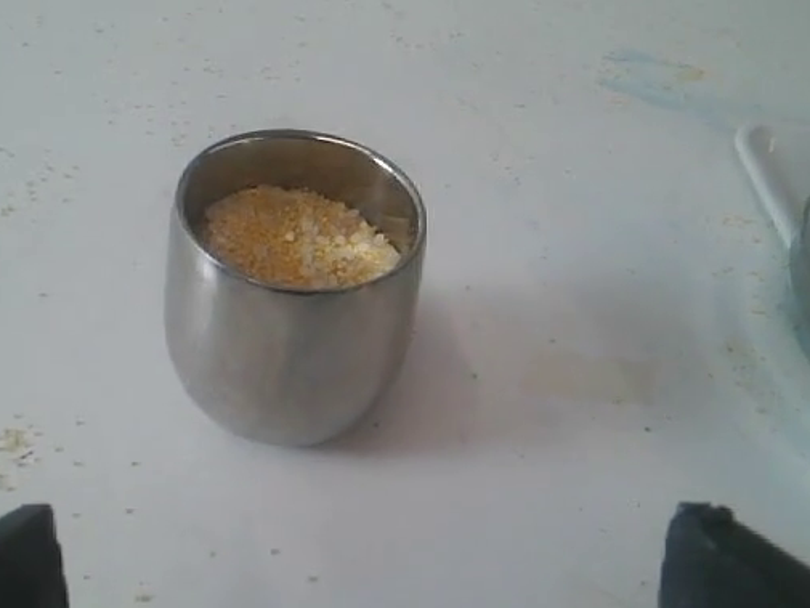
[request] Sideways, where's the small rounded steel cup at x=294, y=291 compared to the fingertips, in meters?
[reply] Looks like 0.017 m to the left.
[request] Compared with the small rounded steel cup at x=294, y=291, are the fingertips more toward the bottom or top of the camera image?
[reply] The fingertips are closer to the bottom edge than the small rounded steel cup at x=294, y=291.
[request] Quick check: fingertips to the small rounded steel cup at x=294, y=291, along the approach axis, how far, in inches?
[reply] 3.3 in or so.
